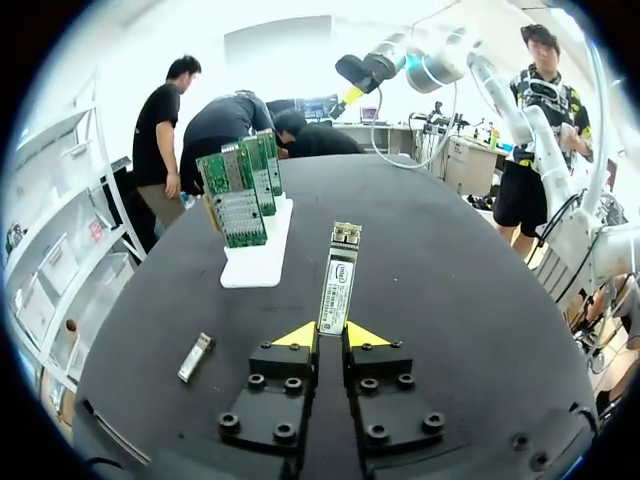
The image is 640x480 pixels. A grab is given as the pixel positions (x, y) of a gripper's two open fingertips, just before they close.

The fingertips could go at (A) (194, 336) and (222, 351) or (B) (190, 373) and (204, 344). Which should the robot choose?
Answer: A

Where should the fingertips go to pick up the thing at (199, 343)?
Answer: [[186, 351], [209, 367]]

